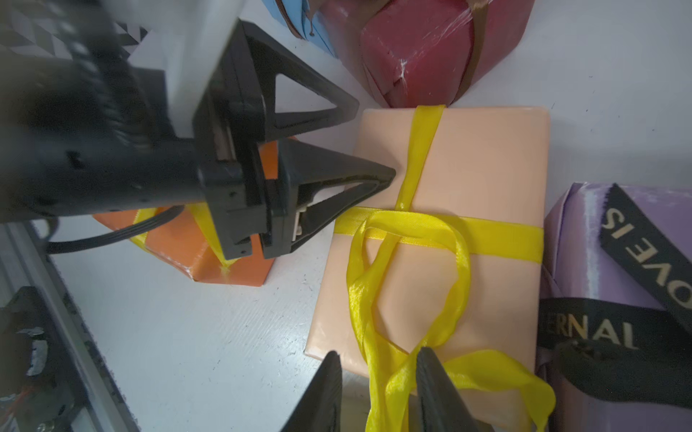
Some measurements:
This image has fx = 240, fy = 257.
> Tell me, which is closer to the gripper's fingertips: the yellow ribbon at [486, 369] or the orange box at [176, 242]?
yellow ribbon
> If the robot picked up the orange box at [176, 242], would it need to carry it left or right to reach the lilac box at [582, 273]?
right
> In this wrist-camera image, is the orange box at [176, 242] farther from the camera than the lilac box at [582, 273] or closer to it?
farther
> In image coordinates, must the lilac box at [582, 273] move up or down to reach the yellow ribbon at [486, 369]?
down
